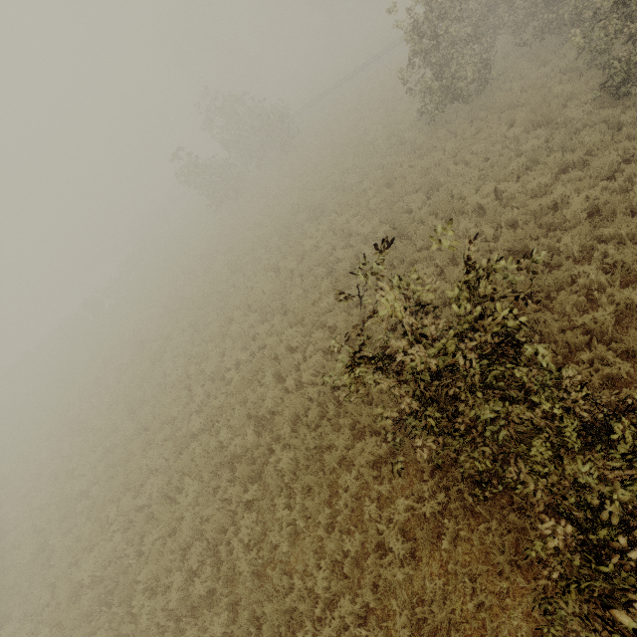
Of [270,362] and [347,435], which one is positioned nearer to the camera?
[347,435]

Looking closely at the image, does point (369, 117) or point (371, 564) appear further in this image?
point (369, 117)

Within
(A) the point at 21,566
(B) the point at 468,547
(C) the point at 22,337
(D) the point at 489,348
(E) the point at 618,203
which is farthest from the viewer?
(C) the point at 22,337

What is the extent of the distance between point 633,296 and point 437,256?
450cm

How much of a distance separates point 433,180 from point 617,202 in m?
5.91

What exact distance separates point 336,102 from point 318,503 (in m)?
33.0

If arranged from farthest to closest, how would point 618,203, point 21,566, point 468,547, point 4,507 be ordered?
point 4,507 > point 21,566 > point 618,203 > point 468,547

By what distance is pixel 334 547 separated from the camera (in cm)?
646

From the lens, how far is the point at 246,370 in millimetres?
11961

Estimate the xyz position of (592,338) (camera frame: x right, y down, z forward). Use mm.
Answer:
(5569, 414, 6469)

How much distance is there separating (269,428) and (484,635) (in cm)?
658

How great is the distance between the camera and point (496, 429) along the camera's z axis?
3.97 metres

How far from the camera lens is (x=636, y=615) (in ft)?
7.66

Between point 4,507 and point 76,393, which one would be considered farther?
point 76,393

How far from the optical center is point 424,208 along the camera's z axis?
11758 millimetres

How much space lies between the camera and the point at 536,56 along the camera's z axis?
13.7 meters

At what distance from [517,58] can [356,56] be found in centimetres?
2883

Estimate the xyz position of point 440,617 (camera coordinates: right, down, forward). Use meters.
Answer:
(1.88, 4.60, 4.90)

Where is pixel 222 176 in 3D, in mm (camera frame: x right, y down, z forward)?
(-8585, -12677, 28469)

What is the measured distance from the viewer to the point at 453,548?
18.6 feet

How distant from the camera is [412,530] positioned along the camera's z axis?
243 inches

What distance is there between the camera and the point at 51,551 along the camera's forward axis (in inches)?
470
